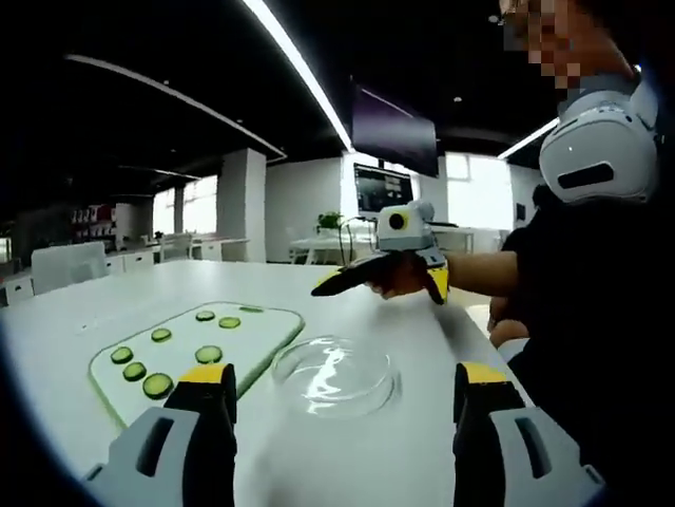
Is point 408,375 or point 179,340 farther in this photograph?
point 179,340

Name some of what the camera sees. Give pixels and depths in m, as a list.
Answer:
- petri dish [336,377]: 0.186 m
- cucumber slices [209,354]: 0.189 m
- white table [422,349]: 0.230 m
- pale green cutting board [185,346]: 0.197 m

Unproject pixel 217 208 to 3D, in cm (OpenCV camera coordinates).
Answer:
(-269.0, -104.8, 412.8)

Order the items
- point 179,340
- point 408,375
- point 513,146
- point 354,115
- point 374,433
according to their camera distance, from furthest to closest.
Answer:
point 513,146 → point 354,115 → point 179,340 → point 408,375 → point 374,433

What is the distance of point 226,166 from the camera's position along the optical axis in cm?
399.7

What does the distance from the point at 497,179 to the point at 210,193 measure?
22.433 ft

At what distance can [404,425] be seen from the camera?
0.401 ft

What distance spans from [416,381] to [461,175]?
5.22 meters

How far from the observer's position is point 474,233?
425.4cm

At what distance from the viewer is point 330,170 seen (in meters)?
4.71

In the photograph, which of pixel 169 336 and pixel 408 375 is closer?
pixel 408 375

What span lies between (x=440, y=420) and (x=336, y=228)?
9.267 ft

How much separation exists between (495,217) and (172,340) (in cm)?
547.7

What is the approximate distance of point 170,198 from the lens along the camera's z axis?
482.3 centimetres

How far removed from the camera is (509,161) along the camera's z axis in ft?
12.78

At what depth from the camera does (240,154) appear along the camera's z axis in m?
3.90

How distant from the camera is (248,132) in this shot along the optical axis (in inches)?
124.57

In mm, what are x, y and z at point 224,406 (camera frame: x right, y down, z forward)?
(-47, 58, 64)
